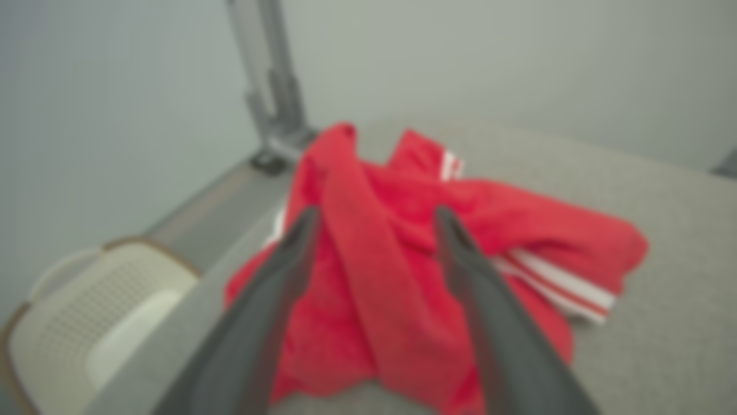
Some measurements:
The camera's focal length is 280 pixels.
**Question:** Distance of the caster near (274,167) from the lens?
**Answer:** It's 822 millimeters away.

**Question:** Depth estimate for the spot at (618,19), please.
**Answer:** That's 416 millimeters.

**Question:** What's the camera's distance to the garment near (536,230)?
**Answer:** Close to 139 millimeters.

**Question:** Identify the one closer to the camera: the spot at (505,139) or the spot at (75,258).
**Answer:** Closer: the spot at (505,139)

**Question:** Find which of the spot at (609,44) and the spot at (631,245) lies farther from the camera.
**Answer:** Looks like the spot at (609,44).

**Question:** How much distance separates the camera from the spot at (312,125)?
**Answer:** About 888 millimeters.

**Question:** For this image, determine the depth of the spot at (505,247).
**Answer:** Close to 142 millimeters.

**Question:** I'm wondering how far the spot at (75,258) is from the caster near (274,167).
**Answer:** Roughly 475 millimeters.

